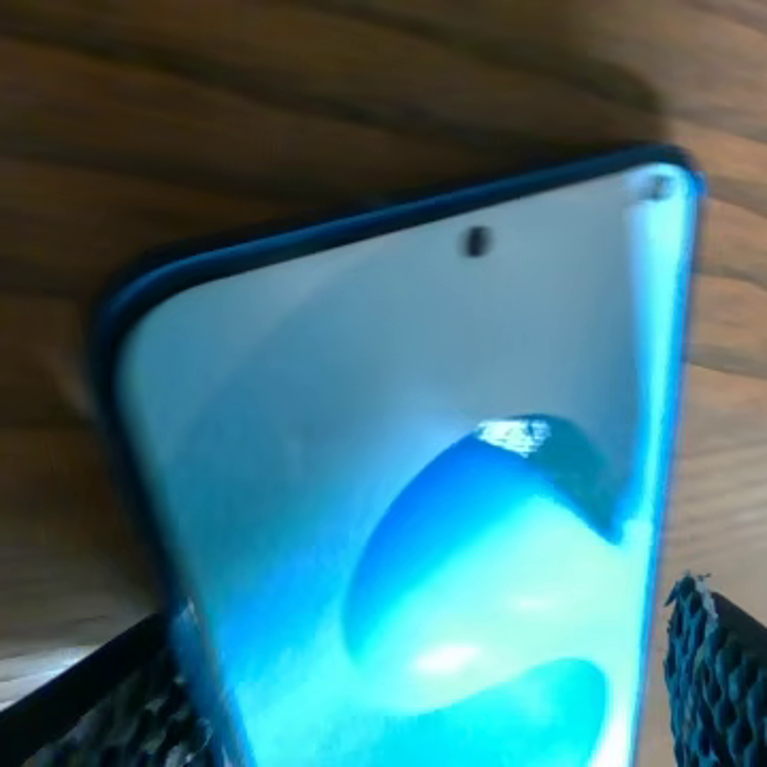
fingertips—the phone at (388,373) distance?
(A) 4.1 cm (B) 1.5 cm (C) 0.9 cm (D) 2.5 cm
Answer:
(A) 4.1 cm
